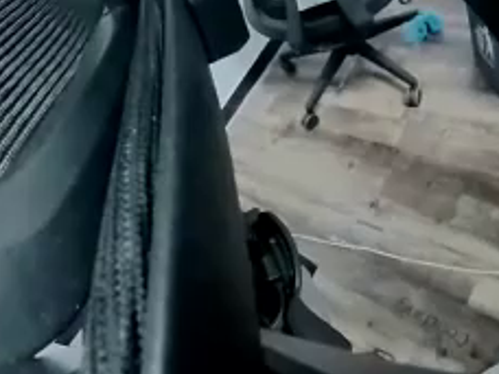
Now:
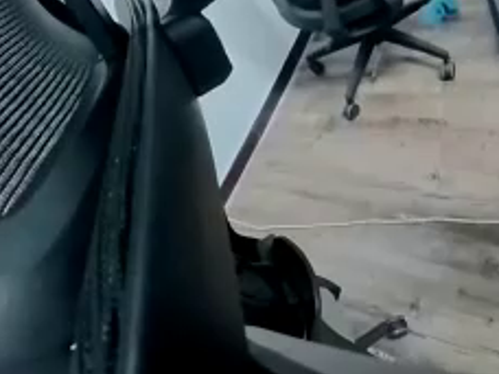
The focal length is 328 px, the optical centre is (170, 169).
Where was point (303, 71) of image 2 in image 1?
[274, 68]
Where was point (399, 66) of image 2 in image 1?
[368, 81]
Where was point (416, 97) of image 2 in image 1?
[377, 118]
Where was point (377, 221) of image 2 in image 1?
[309, 238]
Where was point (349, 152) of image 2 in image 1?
[299, 162]
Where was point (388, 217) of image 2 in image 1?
[320, 236]
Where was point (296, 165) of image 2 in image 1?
[249, 166]
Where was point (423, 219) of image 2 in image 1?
[353, 246]
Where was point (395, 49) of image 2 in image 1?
[365, 63]
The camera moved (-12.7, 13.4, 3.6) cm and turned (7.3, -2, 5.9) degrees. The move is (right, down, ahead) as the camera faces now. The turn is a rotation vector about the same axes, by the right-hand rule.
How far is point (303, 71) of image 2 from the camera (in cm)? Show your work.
In image 1: (274, 68)
Lens distortion: too large to triangulate
Depth ≈ 148.0 cm
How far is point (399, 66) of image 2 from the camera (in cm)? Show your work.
In image 1: (368, 81)
Lens distortion: too large to triangulate
Depth ≈ 109.5 cm
